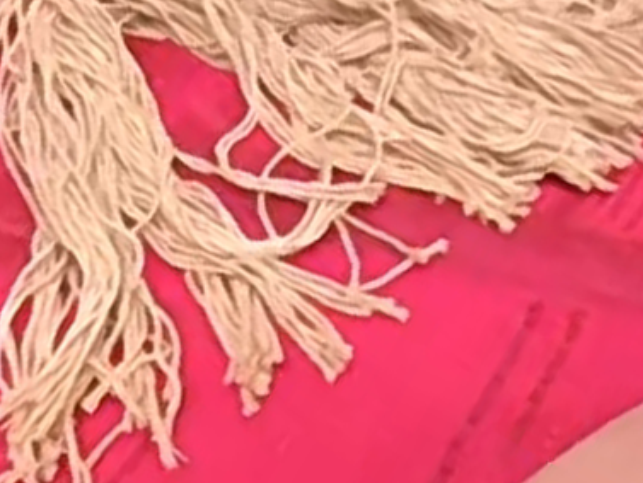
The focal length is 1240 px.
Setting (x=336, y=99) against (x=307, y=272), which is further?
(x=336, y=99)

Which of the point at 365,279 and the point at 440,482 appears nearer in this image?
the point at 440,482

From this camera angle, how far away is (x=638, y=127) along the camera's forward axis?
0.449 metres

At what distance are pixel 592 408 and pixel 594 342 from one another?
0.91 inches

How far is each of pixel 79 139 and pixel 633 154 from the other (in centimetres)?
19.9

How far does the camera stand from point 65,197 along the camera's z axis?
1.358 ft

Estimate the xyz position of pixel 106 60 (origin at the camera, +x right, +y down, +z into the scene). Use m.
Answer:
(-0.083, -0.070, 0.470)

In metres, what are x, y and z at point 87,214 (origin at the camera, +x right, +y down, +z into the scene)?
(-0.077, -0.009, 0.408)

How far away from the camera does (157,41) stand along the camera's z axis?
496mm

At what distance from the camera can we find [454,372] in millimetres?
382

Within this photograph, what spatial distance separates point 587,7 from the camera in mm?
480

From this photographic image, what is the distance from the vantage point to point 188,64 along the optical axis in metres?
0.490

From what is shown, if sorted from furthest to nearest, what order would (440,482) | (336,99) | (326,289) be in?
(336,99), (326,289), (440,482)

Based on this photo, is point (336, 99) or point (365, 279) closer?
point (365, 279)

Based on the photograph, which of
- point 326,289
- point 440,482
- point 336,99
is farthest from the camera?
point 336,99

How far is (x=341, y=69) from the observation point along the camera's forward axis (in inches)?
18.48

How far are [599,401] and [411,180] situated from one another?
4.10 inches

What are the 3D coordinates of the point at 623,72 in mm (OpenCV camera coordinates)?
(111, -62, 455)

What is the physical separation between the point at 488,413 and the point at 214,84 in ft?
0.601

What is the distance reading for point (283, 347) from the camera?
387 mm

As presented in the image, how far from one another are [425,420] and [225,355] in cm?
6.3

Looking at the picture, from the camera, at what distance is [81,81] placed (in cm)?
45.9

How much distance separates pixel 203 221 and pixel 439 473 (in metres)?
0.120
